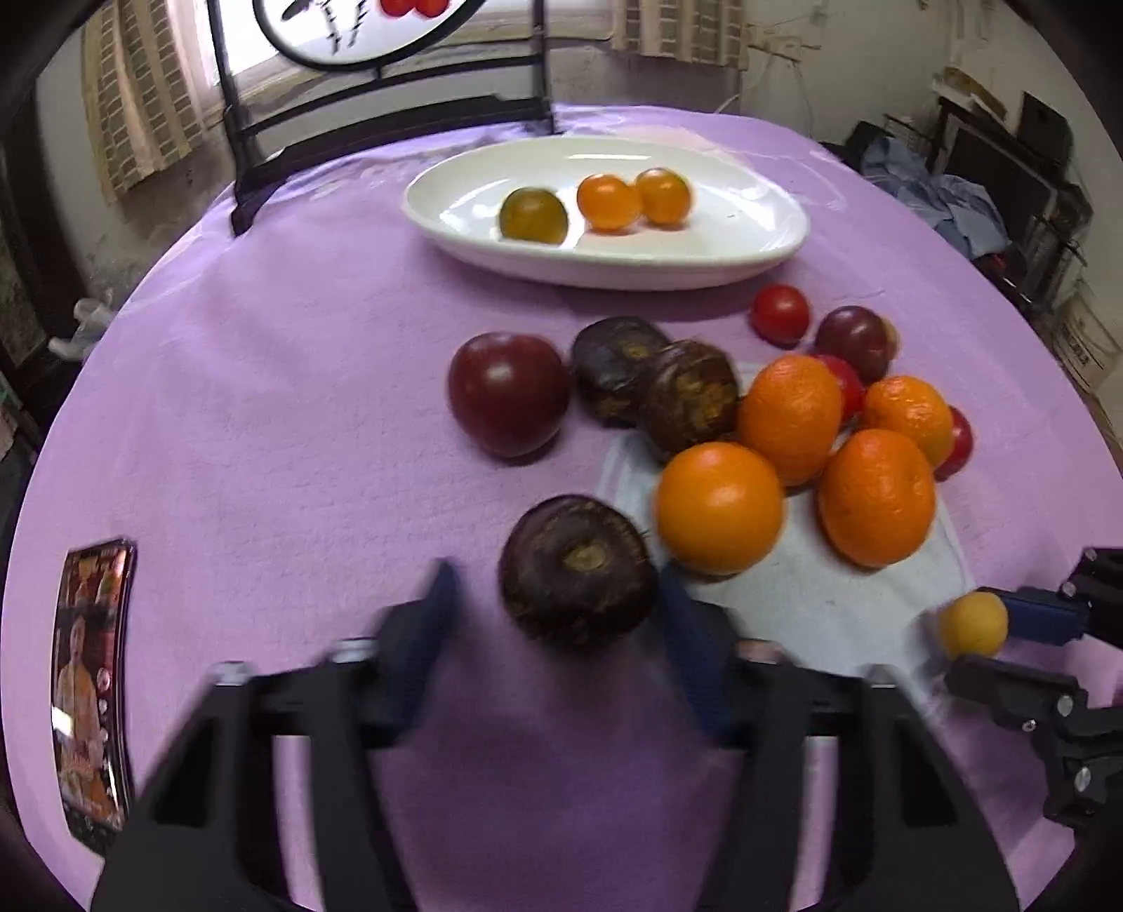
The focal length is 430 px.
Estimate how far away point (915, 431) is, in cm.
11.4
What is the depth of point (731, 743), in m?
0.063
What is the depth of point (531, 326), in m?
0.187
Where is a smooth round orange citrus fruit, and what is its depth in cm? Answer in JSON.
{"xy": [719, 498], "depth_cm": 10.2}
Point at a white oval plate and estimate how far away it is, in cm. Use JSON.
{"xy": [746, 226], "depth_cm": 24.1}
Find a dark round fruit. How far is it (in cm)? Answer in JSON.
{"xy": [579, 581], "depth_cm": 10.5}
